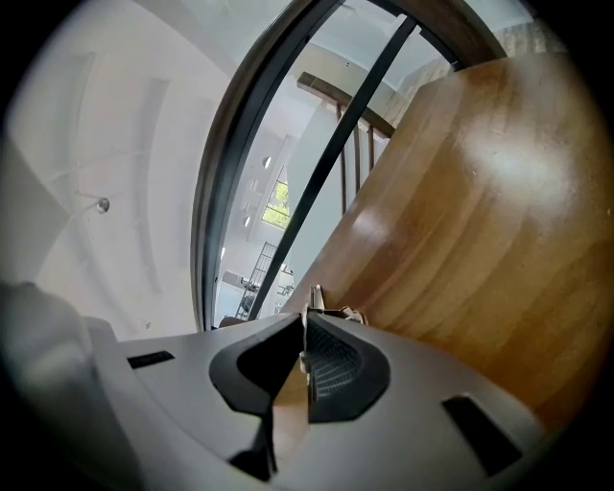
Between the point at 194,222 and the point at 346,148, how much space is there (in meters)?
1.744

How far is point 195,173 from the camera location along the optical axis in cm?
315.4

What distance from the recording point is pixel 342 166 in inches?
61.36

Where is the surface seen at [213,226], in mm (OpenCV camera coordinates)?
(-228, -37, 315)

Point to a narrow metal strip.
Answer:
(318, 298)

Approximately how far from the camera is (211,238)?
13.02 inches

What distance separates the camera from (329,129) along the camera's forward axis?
1394 millimetres

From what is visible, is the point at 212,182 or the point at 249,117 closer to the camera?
the point at 249,117

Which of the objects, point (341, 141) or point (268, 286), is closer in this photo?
point (341, 141)

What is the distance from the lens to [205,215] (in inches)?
11.40

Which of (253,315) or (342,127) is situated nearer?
(342,127)

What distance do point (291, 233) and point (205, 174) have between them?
23.6 cm

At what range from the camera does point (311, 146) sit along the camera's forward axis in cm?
148.5

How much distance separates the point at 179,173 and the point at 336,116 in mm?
3688

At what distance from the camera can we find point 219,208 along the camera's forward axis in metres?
0.295

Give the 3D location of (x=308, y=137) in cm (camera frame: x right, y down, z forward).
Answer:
(1.1, -119.9, 145.3)

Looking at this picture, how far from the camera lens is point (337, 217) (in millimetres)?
1772

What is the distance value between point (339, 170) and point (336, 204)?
1.358ft
